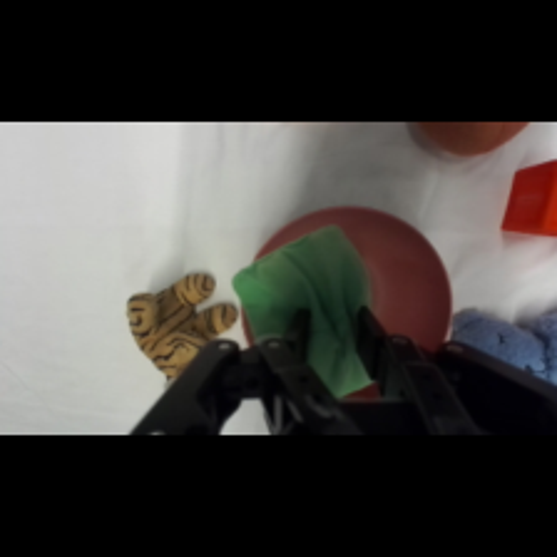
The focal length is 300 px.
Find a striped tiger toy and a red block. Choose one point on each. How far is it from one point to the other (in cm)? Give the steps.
Striped tiger toy: pixel (167, 326), depth ≈ 27.6 cm
Red block: pixel (533, 205), depth ≈ 25.9 cm
Offset across the image ≈ 33.9 cm
Depth offset = 27.6 − 25.9 = 1.7 cm
Straight-line distance = √(offset across the image² + depth offset²) = √(33.9² + 1.7²) = 33.9 cm
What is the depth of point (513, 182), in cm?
28.5
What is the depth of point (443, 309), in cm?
25.6
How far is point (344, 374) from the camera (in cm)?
15.6
